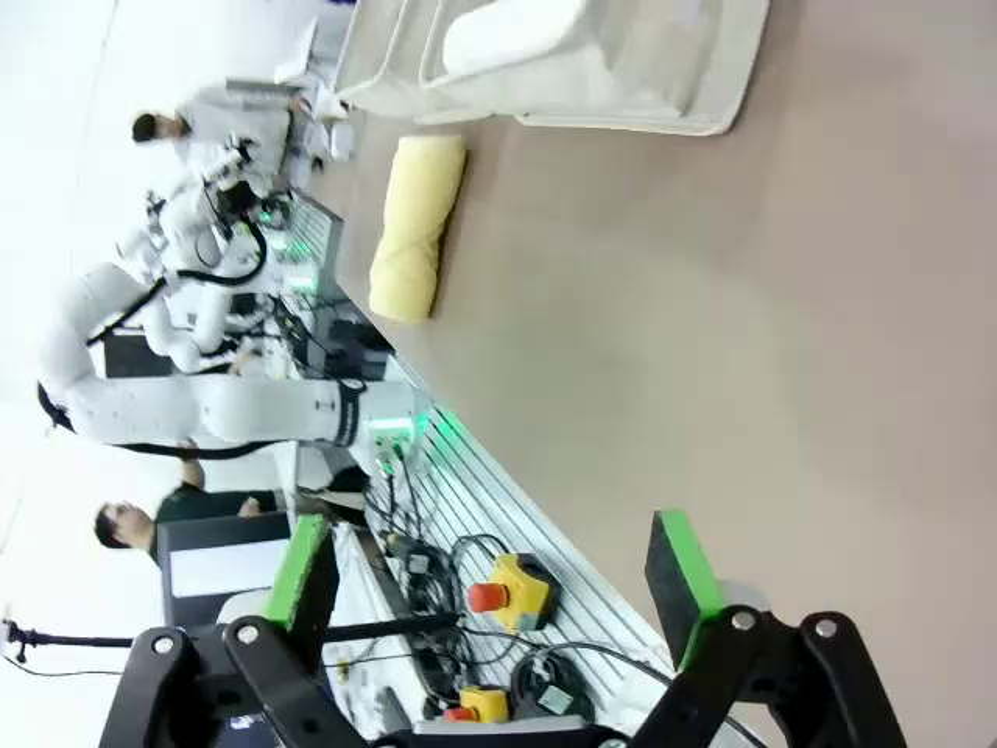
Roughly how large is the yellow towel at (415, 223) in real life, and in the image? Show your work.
Real span ≈ 21.7 cm
Edges: (395, 320), (434, 135)
Span in pixels = √((434 − 395)² + (320 − 135)²) = 189 px
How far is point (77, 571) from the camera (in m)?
2.531
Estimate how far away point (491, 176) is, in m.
0.577
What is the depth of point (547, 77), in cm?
31.6
